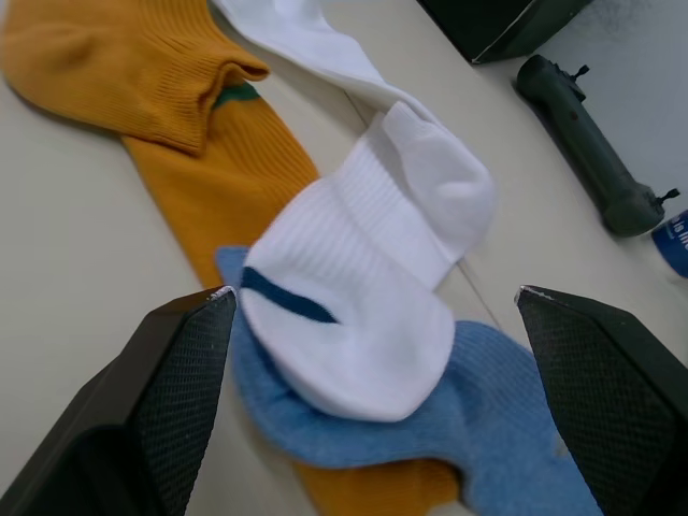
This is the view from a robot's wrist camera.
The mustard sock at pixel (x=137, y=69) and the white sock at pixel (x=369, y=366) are 14 cm apart.
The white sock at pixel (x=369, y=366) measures 8 cm across.
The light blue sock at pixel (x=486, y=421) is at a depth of 16 cm.
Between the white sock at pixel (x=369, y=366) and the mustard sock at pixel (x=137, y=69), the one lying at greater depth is the mustard sock.
